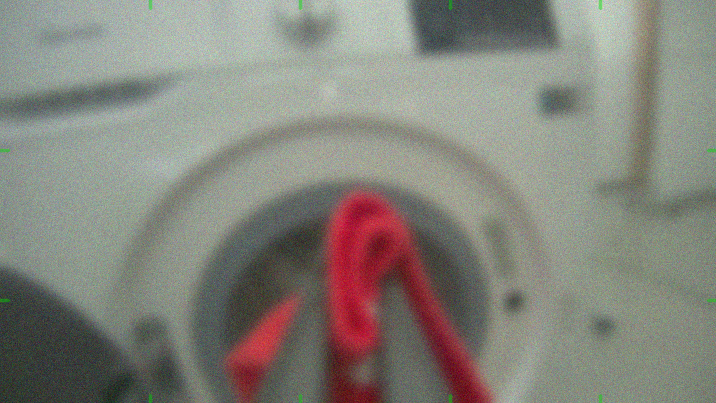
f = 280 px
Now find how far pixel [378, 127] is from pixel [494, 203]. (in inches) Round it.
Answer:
approximately 6 in
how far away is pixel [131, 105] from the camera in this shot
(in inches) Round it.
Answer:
approximately 8 in
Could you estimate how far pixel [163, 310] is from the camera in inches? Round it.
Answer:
approximately 10 in
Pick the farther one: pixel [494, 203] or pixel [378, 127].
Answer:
pixel [494, 203]
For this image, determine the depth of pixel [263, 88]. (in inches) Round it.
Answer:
approximately 9 in
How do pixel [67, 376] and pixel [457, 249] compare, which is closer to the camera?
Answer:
pixel [67, 376]
